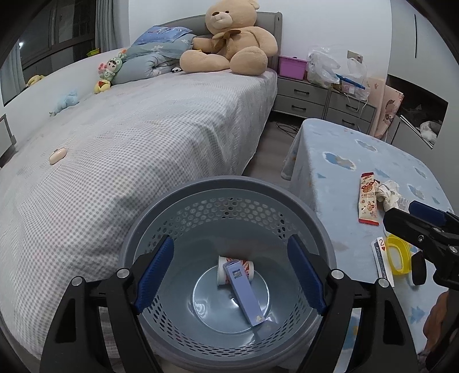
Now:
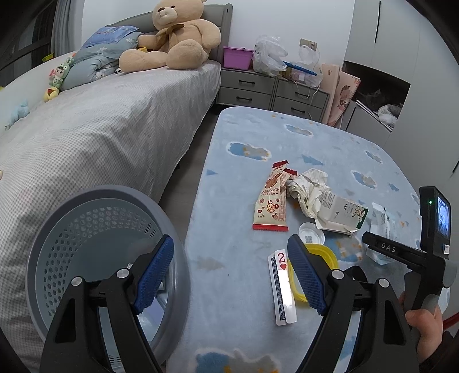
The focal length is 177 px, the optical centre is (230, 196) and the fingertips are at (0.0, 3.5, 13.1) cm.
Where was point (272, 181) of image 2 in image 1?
[367, 187]
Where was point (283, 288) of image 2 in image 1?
[385, 263]
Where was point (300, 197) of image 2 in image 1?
[387, 200]
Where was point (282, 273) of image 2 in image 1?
[383, 253]
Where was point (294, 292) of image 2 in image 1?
[392, 266]
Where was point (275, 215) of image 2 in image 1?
[372, 213]
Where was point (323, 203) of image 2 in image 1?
[399, 206]
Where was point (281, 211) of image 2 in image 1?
[375, 210]
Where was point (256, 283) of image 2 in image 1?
[368, 260]
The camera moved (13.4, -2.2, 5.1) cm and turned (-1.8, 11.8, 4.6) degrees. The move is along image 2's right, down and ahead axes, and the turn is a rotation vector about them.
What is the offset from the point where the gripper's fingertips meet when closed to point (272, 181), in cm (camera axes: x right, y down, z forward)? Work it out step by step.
Match in image 1: (367, 187)
Lens distortion: too large to triangulate
Depth: about 24.9 cm
Right of the camera = (x - centre x) * depth / focal length = (272 - 230) * 24.9 / 177 = 5.9 cm
Down from the camera = (y - centre y) * depth / focal length = (181 - 196) * 24.9 / 177 = -2.1 cm
Offset = (right, down, depth) - fingertips = (5.9, -2.1, 24.9) - (0.0, 3.5, 13.1) = (5.9, -5.6, 11.8) cm
Is that point where the fingertips would close? no
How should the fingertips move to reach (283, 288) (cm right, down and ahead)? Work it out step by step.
Match in image 1: (385, 263)
Lens distortion: too large to triangulate
Depth: about 15.8 cm
Right of the camera: about 5.5 cm
Down from the camera: about 9.5 cm
Offset = (right, down, depth) - fingertips = (5.5, 9.5, 15.8) - (0.0, 3.5, 13.1) = (5.5, 6.0, 2.7) cm
Is that point where the fingertips would close? no
